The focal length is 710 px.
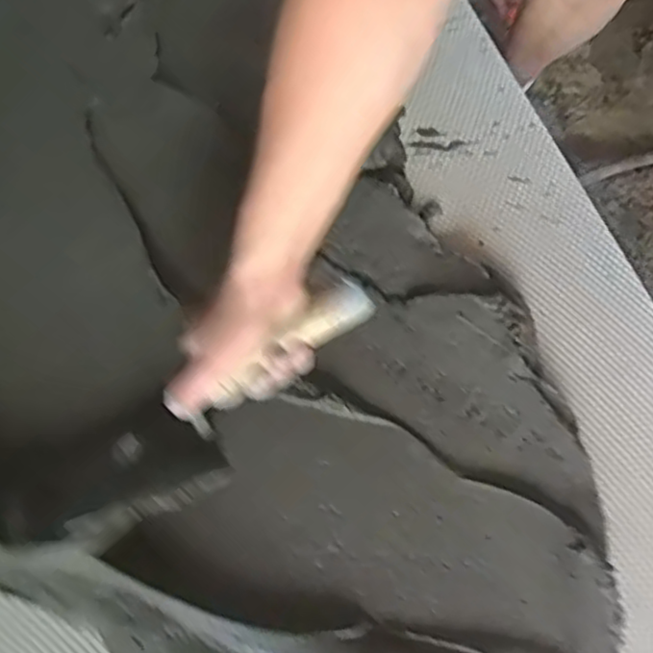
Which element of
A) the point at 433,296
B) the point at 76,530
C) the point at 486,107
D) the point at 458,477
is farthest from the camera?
the point at 486,107

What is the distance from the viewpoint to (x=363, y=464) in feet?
2.00

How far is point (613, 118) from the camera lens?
126.9 cm

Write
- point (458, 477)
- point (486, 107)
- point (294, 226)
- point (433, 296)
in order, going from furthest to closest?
1. point (486, 107)
2. point (433, 296)
3. point (458, 477)
4. point (294, 226)

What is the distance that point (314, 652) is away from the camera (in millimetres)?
534

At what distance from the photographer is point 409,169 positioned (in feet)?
2.44

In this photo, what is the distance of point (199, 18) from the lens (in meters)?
0.80

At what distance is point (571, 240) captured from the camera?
0.72m

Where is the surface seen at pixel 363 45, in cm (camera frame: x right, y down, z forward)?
(2.1, -16.2, 42.4)

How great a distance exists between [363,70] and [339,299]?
17.1cm

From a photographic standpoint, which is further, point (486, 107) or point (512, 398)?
point (486, 107)

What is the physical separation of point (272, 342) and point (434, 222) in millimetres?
255

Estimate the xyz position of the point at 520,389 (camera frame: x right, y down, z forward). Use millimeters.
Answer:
(171, 55, 628)

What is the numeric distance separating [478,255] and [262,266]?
0.937ft

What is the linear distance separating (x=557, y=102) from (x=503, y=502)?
2.941 ft

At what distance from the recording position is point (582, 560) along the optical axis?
0.56 meters

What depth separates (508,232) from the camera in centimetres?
72.5

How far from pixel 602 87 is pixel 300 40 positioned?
1.03 meters

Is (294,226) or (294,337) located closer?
(294,226)

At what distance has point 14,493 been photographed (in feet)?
1.86

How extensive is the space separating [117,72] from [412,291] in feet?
1.32

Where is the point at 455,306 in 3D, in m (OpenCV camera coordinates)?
(0.119, -0.018, 0.662)

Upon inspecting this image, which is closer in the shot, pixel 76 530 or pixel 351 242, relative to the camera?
pixel 76 530
